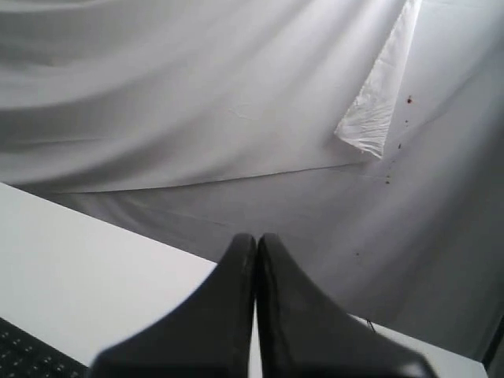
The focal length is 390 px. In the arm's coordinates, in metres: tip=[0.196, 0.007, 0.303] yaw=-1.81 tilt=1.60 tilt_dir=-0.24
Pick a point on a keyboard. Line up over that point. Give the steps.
Keyboard: at (27, 357)
Where the gripper would land: below the image
Offset right in the image ≈ -0.182 m
Offset up in the image ≈ 0.245 m
Image right, in the arm's axes = (cos(yaw), sin(yaw)) = (cos(-1.81), sin(-1.81)) = (-0.237, -0.972)
Image up, in the arm's axes = (-sin(yaw), cos(yaw)) = (0.972, -0.237)
Move = offset right × image right + offset up × image up = -0.182 × (-0.237, -0.972) + 0.245 × (0.972, -0.237) = (0.281, 0.119) m
New position = tip + move = (0.196, 0.007) + (0.281, 0.119) = (0.477, 0.126) m
Distance to move = √(0.281² + 0.119²) = 0.305 m
Lined up before moving (within 0.02 m)? 0.305 ≥ 0.02, so no
